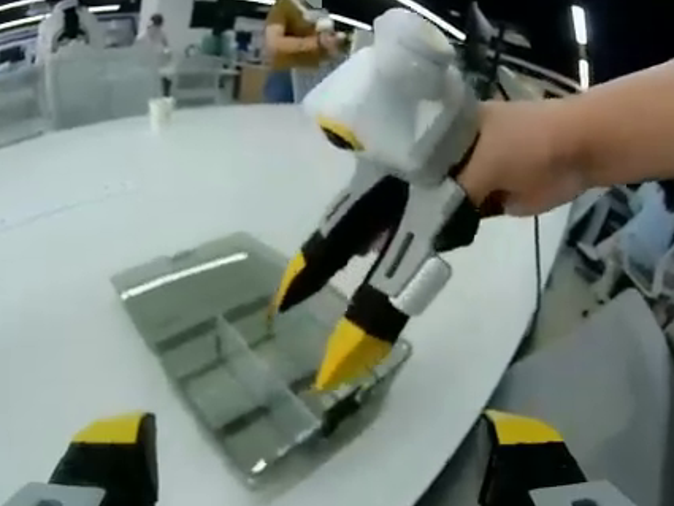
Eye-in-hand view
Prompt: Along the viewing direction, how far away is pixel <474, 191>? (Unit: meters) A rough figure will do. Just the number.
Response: 0.16

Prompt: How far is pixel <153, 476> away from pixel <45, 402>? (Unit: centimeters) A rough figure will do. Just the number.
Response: 21

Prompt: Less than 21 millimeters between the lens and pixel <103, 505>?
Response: no

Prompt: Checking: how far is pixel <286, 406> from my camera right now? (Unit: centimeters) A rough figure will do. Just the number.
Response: 20

